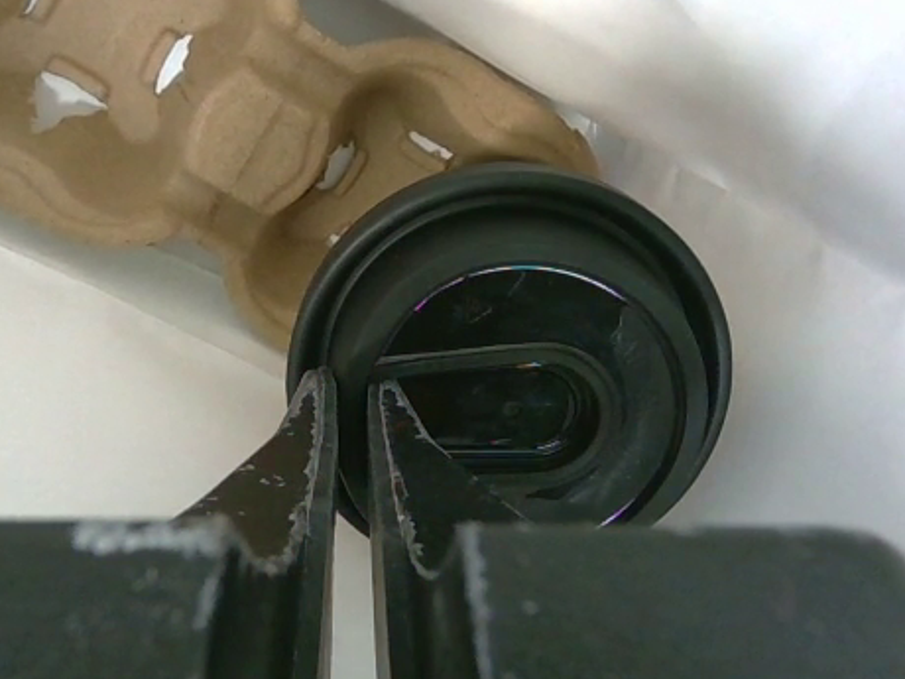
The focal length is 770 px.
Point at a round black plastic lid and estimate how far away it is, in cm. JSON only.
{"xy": [543, 319], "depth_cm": 14.9}
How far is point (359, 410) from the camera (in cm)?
15.1
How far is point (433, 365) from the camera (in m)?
0.146
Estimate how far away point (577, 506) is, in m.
0.154
